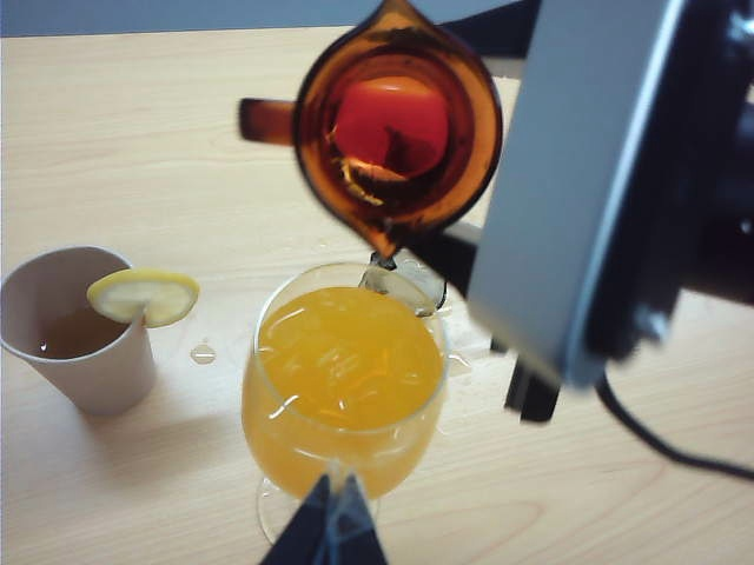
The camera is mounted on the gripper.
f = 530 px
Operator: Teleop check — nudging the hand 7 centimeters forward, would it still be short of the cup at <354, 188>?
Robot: Yes
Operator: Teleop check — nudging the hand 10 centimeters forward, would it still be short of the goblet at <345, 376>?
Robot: No
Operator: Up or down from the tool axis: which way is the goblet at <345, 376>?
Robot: down
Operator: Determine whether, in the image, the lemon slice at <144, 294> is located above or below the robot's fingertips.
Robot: Above
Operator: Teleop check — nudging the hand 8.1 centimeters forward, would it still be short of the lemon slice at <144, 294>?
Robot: Yes
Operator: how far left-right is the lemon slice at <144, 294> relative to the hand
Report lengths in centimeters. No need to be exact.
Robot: left 12
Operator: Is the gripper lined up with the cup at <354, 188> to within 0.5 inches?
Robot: No
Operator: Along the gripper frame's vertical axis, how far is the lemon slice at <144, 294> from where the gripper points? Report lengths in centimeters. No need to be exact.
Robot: down 6
